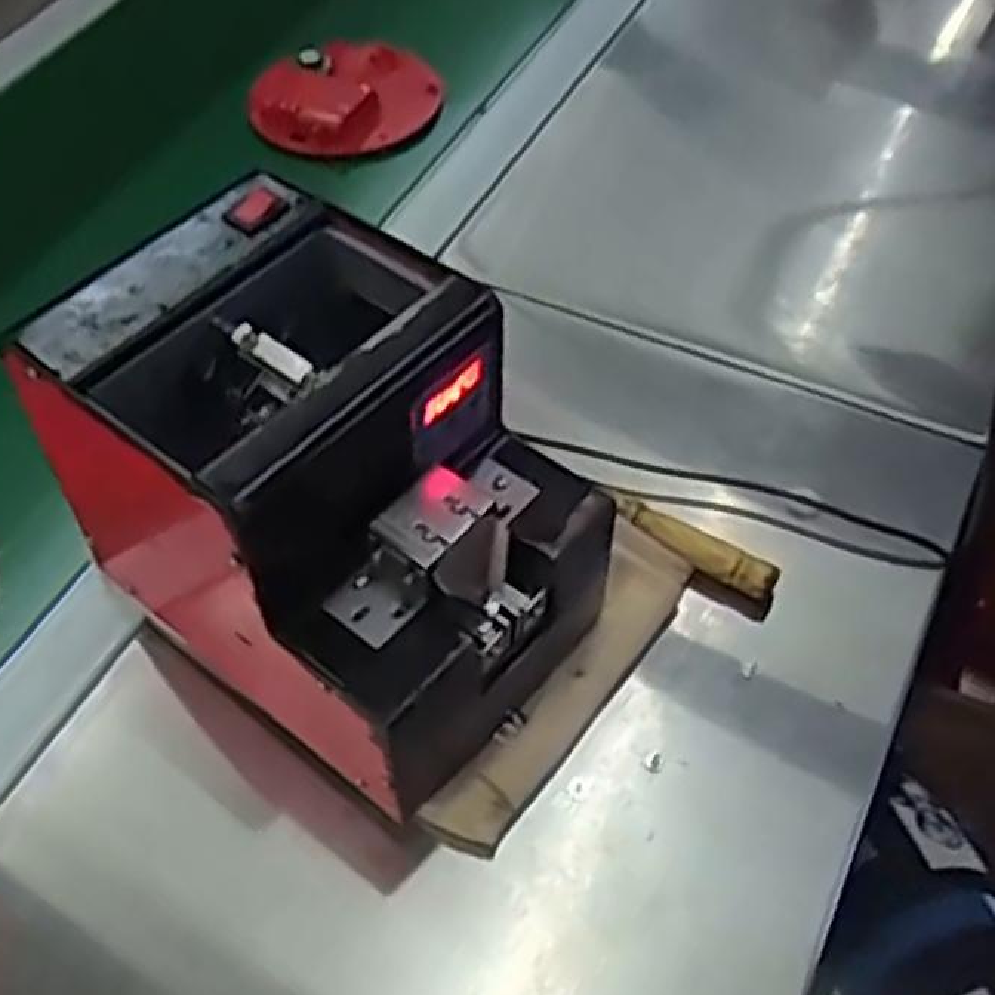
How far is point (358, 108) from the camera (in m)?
0.701
